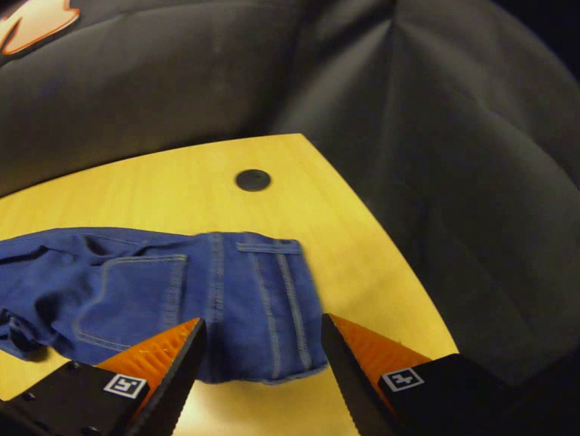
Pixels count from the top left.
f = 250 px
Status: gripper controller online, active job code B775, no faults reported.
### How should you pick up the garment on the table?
Pinch a small fold of the fabric between your fingers and lift it slowly so it doesn't slip or bunch up.

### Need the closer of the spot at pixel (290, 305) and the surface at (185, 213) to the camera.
spot at pixel (290, 305)

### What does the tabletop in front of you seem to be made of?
It looks like wood or a wood-effect laminate.

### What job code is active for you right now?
B775

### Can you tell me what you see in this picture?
A blue denim garment lies on a light yellow wood-look table with a round black disc set in it, with dark sheeting behind and my two orange-and-black gripper fingers in front.

